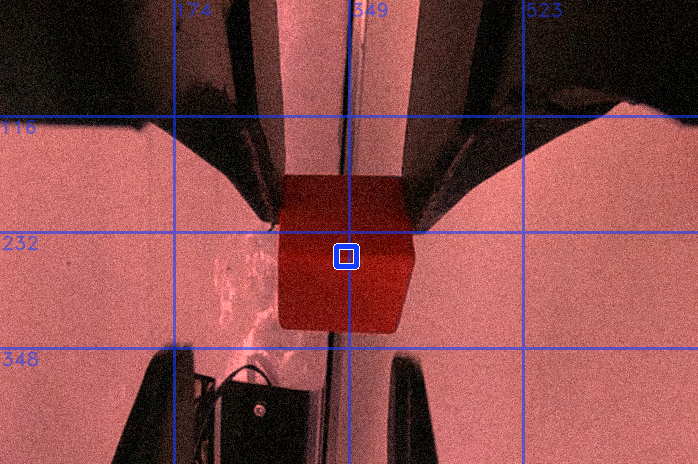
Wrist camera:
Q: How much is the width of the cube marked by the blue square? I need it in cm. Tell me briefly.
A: The real width of the cube marked by the blue square is roughly 3.0 cm.
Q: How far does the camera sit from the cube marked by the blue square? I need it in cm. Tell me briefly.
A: The depth of the cube marked by the blue square is 12.7 cm.
